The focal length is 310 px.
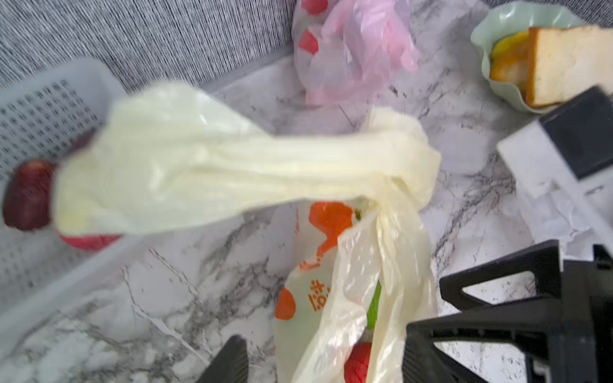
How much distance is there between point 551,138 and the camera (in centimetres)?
13.3

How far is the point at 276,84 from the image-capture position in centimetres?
51.3

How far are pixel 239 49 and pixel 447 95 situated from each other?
362mm

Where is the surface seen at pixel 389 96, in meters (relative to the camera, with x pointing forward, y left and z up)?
(0.495, -0.136, 0.145)

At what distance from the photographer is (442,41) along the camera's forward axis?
1.776ft

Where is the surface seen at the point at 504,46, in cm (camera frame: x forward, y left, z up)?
(48.8, -32.3, 22.3)

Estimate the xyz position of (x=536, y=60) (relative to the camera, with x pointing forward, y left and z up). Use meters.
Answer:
(0.412, -0.319, 0.171)

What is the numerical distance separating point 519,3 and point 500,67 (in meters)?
0.125

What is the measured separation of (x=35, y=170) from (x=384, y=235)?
1.382 feet

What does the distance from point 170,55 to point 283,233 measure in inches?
12.61

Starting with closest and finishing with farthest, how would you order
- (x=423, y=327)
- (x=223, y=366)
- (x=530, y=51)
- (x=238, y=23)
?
(x=223, y=366) → (x=423, y=327) → (x=530, y=51) → (x=238, y=23)

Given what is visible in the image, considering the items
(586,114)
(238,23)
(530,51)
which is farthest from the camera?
(238,23)

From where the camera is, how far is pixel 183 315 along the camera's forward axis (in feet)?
1.263

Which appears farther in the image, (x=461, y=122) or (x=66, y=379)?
(x=461, y=122)

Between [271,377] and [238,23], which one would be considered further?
[238,23]

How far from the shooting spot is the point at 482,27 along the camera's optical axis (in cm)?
47.9

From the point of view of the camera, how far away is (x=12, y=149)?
425mm

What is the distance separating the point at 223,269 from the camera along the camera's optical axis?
0.403m

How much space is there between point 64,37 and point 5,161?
0.173 metres

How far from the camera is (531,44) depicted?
1.363 ft

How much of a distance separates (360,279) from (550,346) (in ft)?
0.322

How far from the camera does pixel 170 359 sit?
36.8 centimetres
